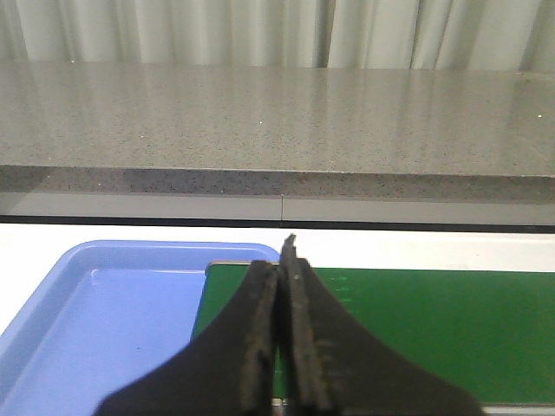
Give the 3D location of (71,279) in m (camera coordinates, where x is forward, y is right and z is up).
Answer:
(0.496, -0.239, -0.105)

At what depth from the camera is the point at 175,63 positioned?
45.86 inches

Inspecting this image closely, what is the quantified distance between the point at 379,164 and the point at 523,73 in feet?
2.472

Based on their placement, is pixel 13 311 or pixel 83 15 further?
pixel 83 15

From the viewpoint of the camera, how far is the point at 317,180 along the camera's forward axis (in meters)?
0.582

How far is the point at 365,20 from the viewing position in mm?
1105

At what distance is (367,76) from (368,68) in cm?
9.0

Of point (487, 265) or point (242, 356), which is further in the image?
point (487, 265)

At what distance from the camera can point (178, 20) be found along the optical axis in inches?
44.23

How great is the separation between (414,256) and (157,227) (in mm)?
362

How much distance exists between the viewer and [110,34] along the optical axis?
1132mm

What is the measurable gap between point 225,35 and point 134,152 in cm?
62.3

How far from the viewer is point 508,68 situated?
113.7cm

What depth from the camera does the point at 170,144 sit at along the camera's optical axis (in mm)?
654

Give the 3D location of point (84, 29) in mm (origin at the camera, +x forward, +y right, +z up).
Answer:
(1093, -494, 405)

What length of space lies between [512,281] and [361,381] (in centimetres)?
42.6

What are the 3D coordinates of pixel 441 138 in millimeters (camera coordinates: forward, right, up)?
(691, 265, 82)

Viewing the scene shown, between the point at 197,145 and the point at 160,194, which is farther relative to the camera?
the point at 197,145

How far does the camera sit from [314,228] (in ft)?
2.054

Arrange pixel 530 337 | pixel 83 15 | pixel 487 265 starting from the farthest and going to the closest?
pixel 83 15 → pixel 487 265 → pixel 530 337

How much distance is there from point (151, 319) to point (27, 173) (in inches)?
11.36

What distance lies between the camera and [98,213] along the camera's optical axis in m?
0.619

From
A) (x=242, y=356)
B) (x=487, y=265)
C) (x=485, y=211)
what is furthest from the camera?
(x=485, y=211)
